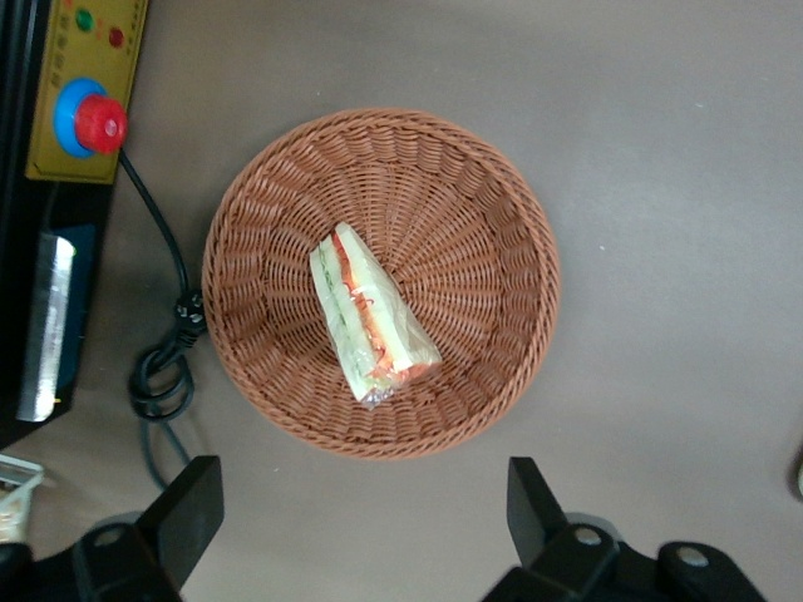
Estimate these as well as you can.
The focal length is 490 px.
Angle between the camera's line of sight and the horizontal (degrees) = 79
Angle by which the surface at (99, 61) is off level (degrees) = 87
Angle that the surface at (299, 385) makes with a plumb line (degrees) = 31
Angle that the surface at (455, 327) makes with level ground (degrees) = 9
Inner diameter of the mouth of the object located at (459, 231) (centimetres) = 27
